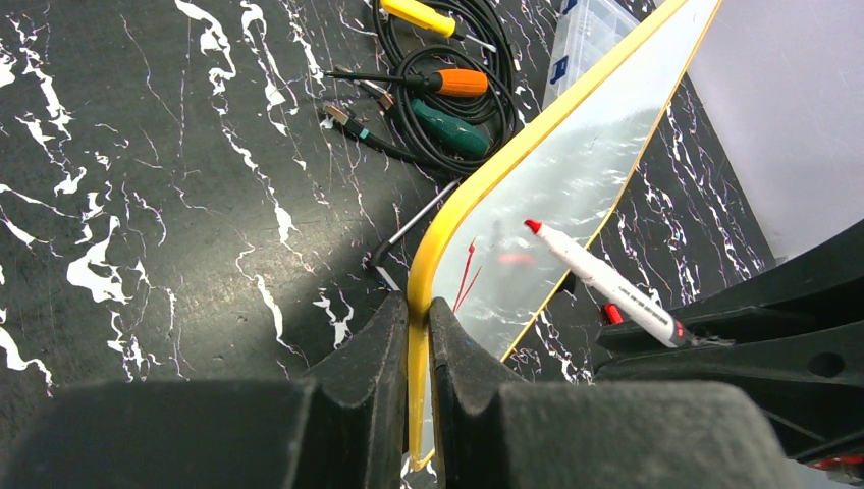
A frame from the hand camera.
<question>Left or right: which way must the jaws travel to line up with the marker located at 589,267?</question>
<answer>Right.</answer>
